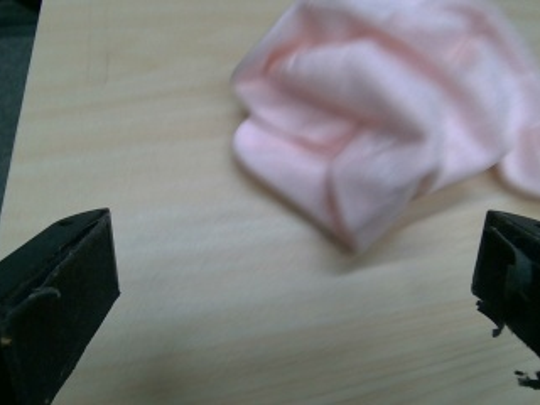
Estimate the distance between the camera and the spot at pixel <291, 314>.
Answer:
116 mm.
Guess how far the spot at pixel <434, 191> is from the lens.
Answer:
143 mm.
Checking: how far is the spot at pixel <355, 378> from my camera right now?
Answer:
108 mm.
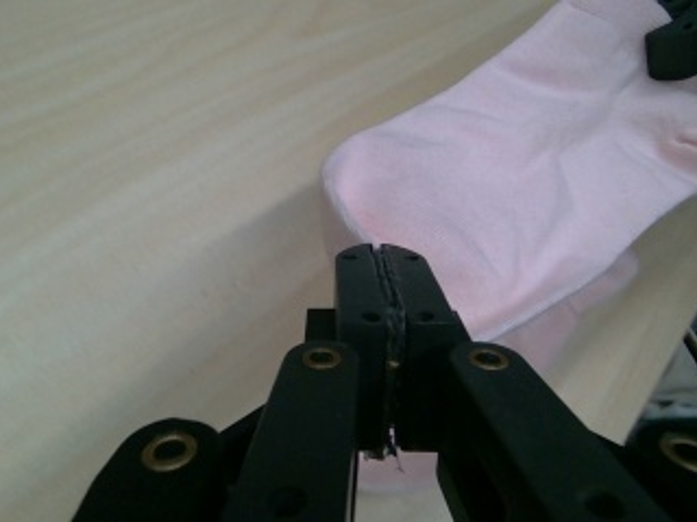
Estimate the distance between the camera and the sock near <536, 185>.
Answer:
149 mm.
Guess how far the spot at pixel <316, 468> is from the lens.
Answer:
52 mm.
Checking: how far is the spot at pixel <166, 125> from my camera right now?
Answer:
204 mm.
